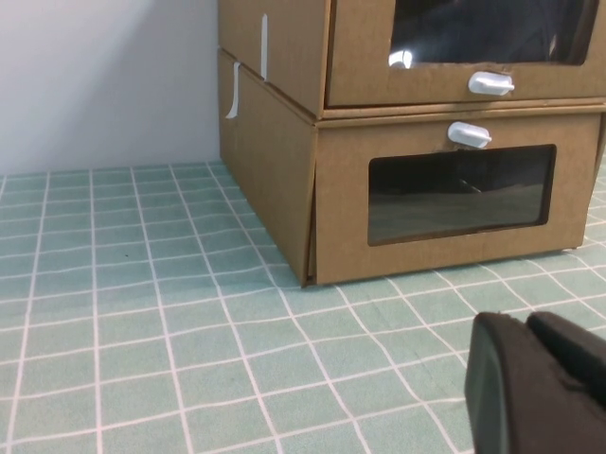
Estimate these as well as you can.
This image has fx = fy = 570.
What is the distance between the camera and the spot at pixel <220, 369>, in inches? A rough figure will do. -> ~15 inches
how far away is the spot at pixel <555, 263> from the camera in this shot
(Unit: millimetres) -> ~512 millimetres
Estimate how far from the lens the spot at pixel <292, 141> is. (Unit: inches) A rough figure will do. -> ~18 inches
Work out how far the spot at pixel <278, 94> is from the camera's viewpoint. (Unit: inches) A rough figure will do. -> ~19 inches
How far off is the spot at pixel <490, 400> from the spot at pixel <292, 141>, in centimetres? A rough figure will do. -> ~37 centimetres
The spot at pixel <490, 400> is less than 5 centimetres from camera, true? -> no
